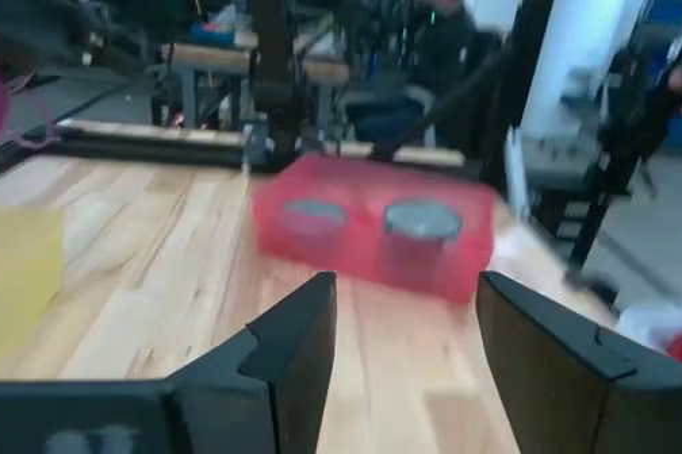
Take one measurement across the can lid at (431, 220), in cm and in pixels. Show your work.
Actual size ≈ 8.3 cm
Edges: (384, 220), (460, 220)
Apparent size = 460 - 384 = 76 px
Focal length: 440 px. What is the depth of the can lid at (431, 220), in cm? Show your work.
Depth = focal length · actual size / apparent size = 440 · 8.3 / 76 = 48.1 cm
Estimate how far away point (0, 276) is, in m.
0.306
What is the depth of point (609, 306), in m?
0.485
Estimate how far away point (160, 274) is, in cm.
42.7
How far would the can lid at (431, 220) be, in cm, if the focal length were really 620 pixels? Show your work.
Depth = focal length · actual size / apparent size = 620 · 8.3 / 76 = 67.7 cm
